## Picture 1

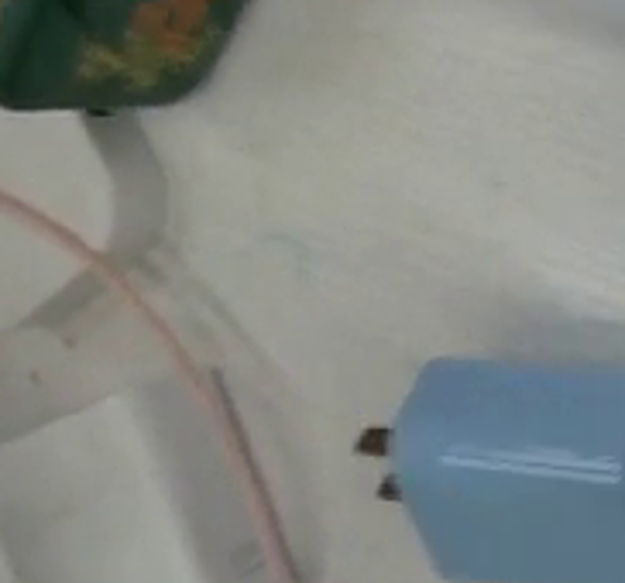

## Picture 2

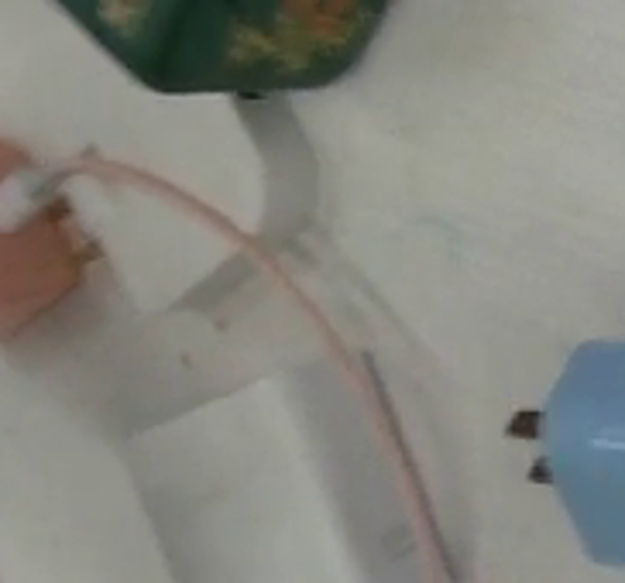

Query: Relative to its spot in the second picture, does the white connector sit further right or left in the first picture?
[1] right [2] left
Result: [2]
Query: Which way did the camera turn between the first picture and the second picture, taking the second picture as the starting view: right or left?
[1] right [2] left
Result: [1]
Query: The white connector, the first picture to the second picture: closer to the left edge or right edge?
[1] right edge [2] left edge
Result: [1]
